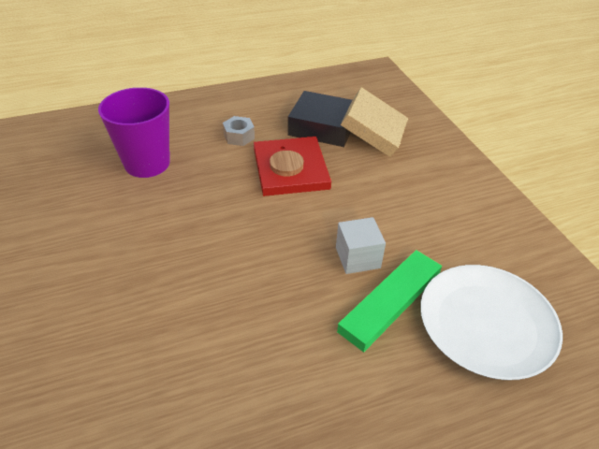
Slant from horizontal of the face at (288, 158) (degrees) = 0°
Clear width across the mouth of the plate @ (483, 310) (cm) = 12.9 cm
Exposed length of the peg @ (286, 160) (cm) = 0.8 cm
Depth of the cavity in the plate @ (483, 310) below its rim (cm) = 1.1 cm
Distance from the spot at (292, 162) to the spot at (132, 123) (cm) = 19.6 cm
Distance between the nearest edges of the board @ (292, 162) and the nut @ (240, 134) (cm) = 1.6 cm
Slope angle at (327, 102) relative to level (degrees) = 0°
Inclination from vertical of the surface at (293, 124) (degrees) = 0°
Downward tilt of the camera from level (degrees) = 45°
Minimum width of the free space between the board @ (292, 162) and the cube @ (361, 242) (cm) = 9.7 cm
